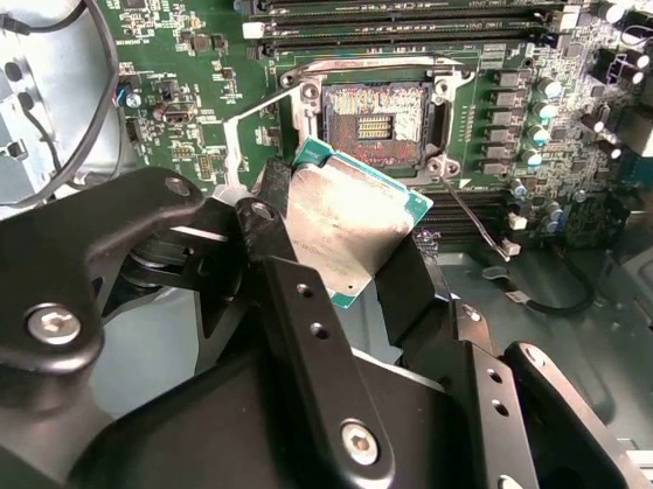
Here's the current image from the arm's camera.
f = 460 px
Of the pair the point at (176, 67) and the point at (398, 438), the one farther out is the point at (176, 67).
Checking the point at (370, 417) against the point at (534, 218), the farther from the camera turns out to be the point at (534, 218).
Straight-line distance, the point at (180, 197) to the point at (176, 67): 171 millimetres.
